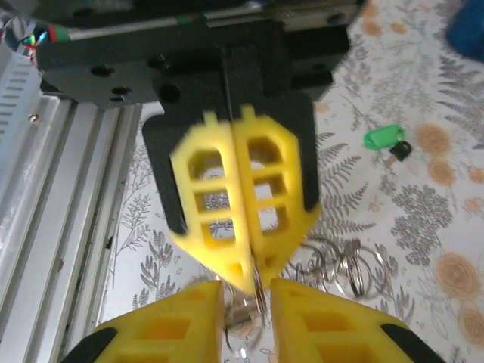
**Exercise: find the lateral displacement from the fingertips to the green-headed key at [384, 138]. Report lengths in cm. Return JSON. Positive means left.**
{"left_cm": -15.1}

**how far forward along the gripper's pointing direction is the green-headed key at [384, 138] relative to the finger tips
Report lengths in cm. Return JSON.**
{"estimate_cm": 23.4}

